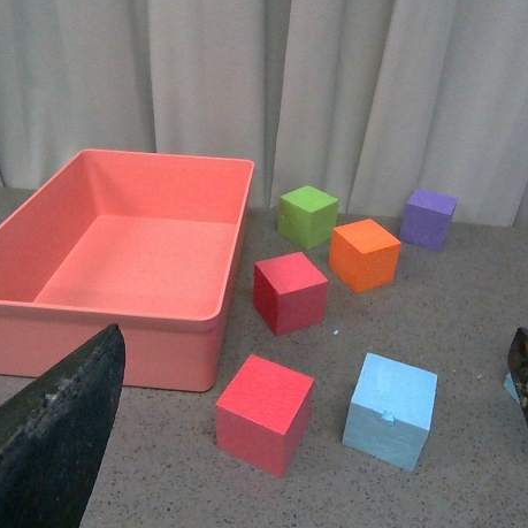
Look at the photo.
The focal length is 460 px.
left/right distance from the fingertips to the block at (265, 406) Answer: Around 1.4 centimeters left.
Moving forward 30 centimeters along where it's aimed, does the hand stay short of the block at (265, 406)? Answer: No.
